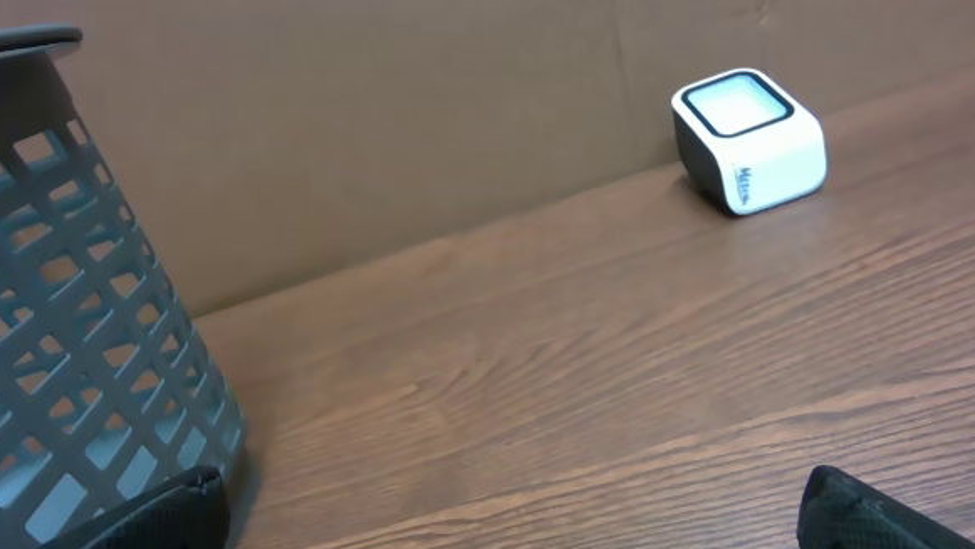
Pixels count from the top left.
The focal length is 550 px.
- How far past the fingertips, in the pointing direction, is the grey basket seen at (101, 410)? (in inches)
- Approx. 5.2 in.
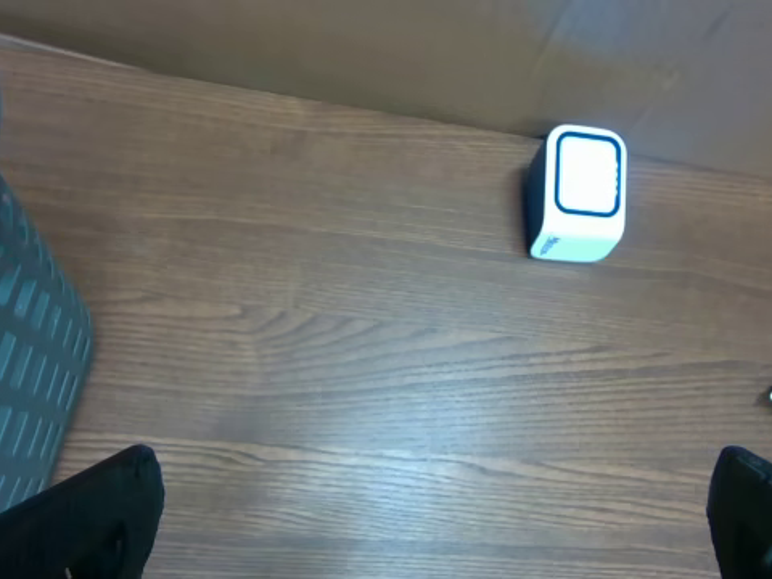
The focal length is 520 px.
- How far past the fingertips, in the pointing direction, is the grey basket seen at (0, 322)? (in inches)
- Approx. 7.0 in.
